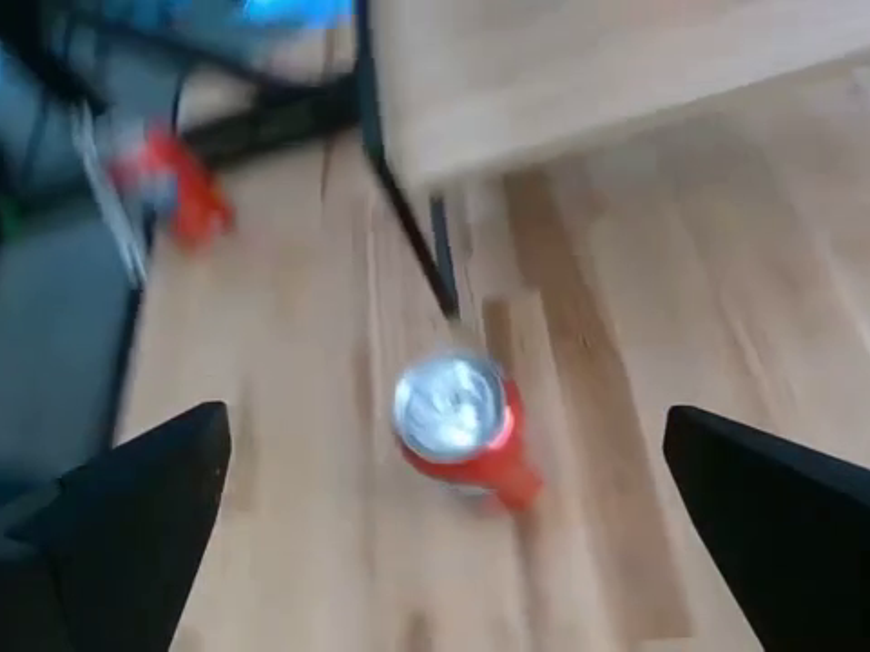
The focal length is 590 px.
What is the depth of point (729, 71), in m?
0.286
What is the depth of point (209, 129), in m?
0.629
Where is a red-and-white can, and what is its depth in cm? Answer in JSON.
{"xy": [457, 410], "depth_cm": 27.0}
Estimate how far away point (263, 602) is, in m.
0.390
